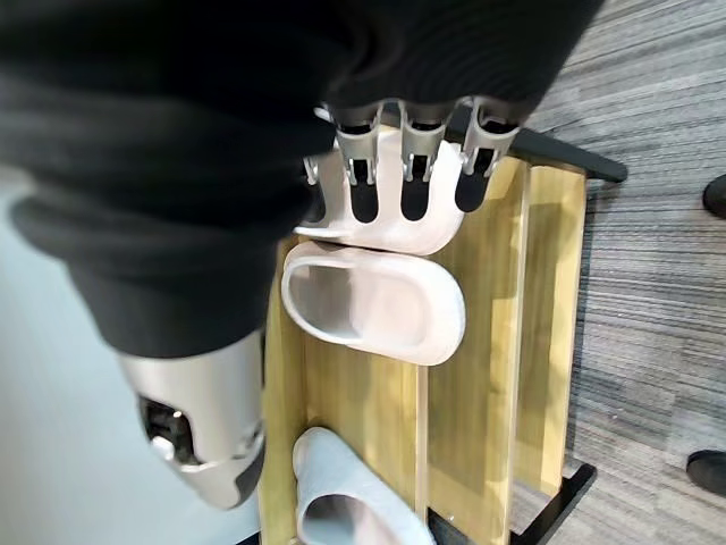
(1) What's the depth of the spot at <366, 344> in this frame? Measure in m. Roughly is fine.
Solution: 0.30 m
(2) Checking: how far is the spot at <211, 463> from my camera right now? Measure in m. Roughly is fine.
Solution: 0.06 m
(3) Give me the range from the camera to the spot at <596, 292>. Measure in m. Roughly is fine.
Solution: 0.56 m
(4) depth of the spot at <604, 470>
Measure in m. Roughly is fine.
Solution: 0.57 m
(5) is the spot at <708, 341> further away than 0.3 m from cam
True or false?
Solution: true
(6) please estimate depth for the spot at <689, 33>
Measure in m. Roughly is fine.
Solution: 0.44 m
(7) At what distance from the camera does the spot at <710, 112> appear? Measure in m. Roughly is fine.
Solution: 0.43 m
